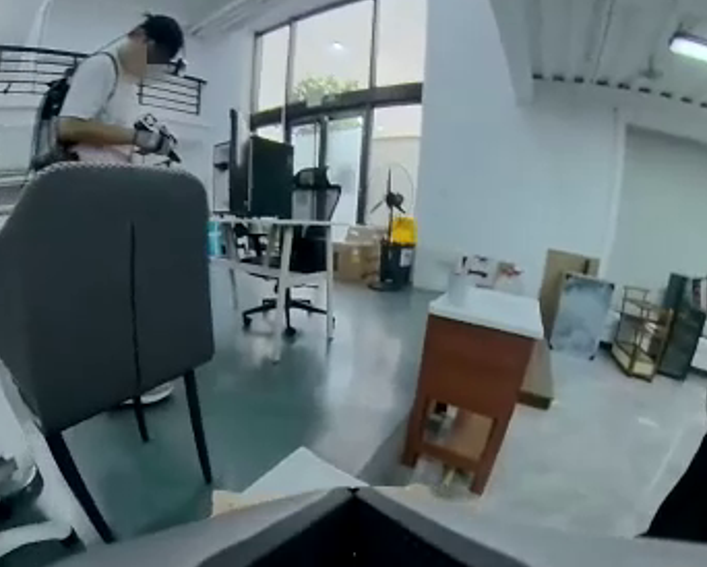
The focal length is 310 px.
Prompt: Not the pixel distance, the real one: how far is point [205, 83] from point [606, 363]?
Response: 7.316 m

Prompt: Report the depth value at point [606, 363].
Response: 2.563 m

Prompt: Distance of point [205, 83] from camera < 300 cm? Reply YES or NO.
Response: NO

